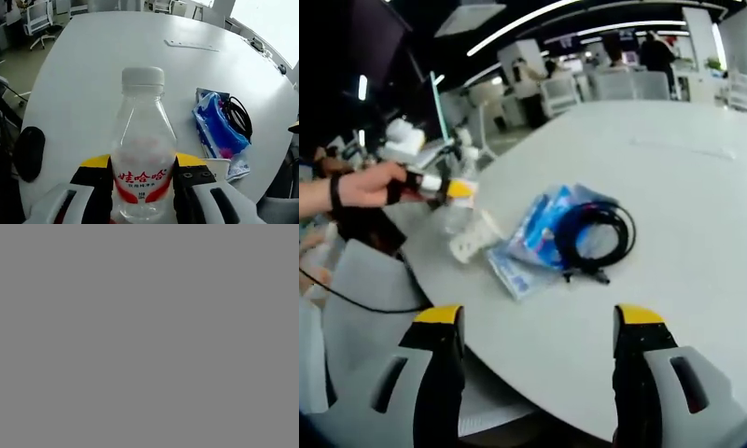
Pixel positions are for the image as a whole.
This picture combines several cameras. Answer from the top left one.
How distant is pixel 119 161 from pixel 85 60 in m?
0.320

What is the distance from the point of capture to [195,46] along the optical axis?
1.546ft

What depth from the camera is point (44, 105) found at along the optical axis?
0.672ft

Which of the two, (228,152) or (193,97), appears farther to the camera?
(193,97)

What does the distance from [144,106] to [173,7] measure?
3.571 metres

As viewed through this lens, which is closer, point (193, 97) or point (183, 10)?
point (193, 97)

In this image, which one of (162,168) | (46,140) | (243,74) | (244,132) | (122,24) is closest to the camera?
(162,168)

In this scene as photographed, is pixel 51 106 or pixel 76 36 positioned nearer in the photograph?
pixel 51 106

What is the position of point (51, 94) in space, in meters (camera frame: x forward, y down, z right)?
(0.223, -0.033, -0.217)

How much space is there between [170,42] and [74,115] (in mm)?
430

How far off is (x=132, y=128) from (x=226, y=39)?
40.65 inches

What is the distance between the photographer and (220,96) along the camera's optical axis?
0.271 meters

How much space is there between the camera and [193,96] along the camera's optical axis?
0.291 metres

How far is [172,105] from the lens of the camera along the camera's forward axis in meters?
0.263

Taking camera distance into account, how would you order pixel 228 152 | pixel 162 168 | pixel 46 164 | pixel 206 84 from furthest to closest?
pixel 206 84 > pixel 228 152 > pixel 46 164 > pixel 162 168

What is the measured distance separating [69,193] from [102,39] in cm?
47.2

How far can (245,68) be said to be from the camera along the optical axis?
48.5 centimetres

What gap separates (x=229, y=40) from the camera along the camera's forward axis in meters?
0.729

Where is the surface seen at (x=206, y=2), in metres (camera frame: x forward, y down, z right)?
(2.190, -2.810, 1.573)

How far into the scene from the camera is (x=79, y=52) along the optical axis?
1.064 feet

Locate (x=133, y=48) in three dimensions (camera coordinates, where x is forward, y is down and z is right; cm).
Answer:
(37.5, -20.5, -5.2)

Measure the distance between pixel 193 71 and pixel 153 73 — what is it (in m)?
0.319

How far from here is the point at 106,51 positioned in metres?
0.342
